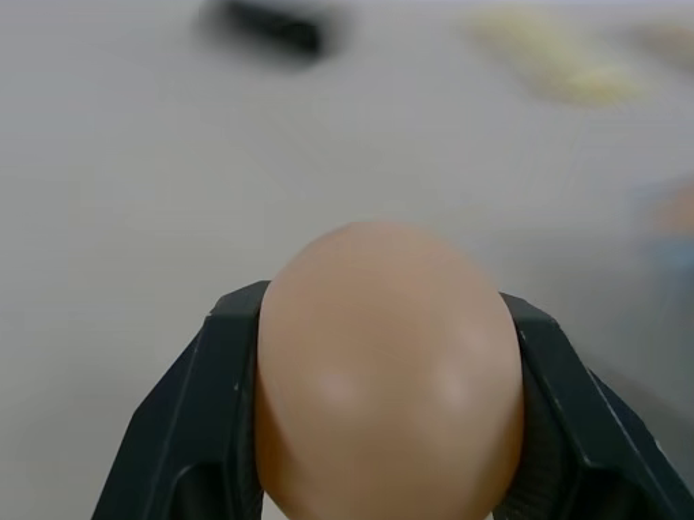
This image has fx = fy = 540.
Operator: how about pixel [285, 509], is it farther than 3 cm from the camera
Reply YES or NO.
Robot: YES
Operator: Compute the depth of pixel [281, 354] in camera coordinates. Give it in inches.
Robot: 2.7 in
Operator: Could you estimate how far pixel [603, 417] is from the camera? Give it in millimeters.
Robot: 63 mm
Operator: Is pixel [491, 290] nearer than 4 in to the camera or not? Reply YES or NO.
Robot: YES
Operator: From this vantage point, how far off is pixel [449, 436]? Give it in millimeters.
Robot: 63 mm
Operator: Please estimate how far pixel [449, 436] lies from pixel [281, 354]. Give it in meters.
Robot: 0.023 m
